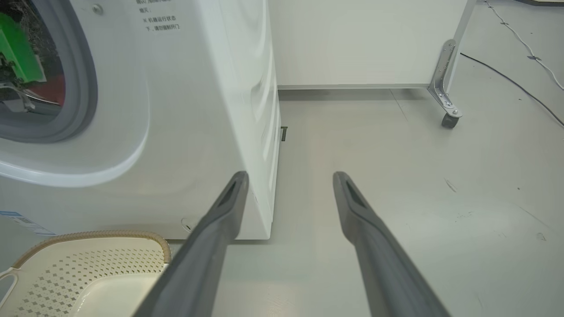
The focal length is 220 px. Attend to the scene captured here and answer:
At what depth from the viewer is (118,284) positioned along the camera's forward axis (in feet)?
1.356

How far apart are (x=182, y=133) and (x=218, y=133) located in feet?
0.132

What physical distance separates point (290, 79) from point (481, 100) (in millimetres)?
719

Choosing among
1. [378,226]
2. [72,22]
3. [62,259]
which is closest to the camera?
[378,226]

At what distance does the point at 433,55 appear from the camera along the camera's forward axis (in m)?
0.677

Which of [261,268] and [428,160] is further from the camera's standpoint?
[428,160]

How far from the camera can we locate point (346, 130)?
71.6cm

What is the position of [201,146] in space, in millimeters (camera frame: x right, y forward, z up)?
(-91, 254, 11)

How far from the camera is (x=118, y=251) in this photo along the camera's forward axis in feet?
1.220

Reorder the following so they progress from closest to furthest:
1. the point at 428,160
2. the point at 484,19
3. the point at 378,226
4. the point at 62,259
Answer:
the point at 378,226
the point at 62,259
the point at 428,160
the point at 484,19

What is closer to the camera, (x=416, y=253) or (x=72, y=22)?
(x=72, y=22)

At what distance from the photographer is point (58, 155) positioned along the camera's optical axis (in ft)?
0.999

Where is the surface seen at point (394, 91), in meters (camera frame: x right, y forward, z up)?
(0.462, 0.867, 0.260)

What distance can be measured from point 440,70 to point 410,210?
0.516 m

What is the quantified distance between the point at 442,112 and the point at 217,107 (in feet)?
2.747

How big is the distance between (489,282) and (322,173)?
39.2 cm

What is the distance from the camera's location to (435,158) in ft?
1.968

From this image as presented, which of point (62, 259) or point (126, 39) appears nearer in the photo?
point (126, 39)

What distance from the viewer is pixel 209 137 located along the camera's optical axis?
244 mm

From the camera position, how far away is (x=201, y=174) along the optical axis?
0.954 feet

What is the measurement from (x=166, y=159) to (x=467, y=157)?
0.739 metres

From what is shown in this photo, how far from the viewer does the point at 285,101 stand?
2.881ft

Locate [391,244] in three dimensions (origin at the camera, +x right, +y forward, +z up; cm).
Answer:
(3.5, 6.8, -2.8)
